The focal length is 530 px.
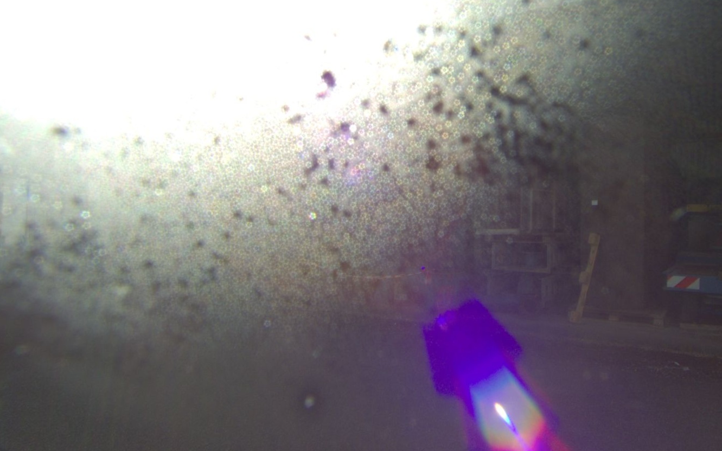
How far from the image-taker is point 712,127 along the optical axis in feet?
53.7

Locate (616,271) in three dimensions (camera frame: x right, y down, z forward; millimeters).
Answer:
(3396, 590, 6917)

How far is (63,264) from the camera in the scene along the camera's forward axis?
447 inches

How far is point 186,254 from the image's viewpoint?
10721 millimetres

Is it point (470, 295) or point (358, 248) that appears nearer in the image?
point (470, 295)

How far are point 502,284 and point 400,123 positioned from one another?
38.0ft

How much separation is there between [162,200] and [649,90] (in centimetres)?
1388

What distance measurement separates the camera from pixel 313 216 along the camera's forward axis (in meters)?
22.4

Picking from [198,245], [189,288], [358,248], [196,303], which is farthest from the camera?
[358,248]

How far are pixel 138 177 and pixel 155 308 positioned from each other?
26.9 feet

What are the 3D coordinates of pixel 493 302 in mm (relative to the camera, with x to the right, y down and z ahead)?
(1934, 1075, 7704)

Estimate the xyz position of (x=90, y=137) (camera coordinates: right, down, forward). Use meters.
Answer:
(-12.78, -4.01, 25.87)

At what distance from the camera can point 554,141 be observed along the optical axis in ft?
65.2

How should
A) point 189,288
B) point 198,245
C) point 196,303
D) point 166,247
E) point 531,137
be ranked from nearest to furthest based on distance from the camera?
point 196,303 → point 189,288 → point 198,245 → point 166,247 → point 531,137

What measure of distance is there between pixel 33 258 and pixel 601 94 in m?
14.4

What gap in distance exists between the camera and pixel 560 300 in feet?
27.7

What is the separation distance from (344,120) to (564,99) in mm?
7623

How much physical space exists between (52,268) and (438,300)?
9735mm

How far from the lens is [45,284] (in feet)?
36.1

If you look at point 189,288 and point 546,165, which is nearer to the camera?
point 189,288

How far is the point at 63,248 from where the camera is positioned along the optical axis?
447 inches

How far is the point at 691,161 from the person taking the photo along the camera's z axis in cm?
1763

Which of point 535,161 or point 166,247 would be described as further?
point 535,161
